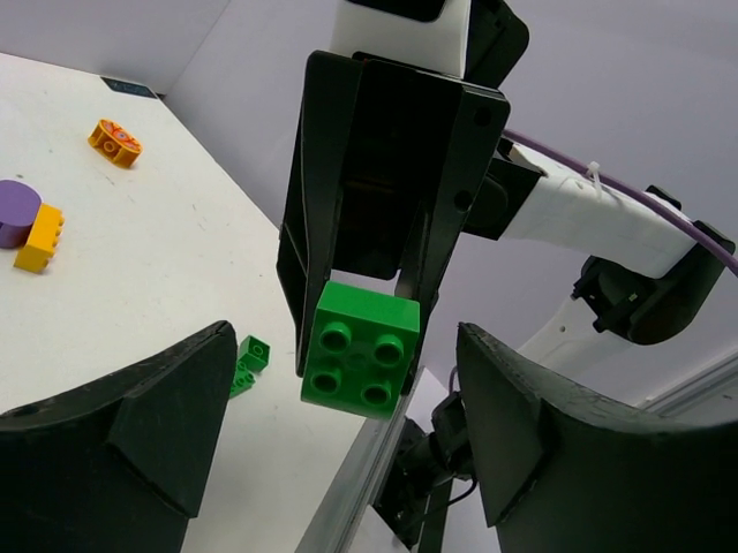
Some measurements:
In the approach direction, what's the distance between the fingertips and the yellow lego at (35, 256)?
Roughly 192mm
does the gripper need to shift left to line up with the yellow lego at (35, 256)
Yes
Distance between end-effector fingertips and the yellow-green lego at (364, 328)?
Roughly 16mm
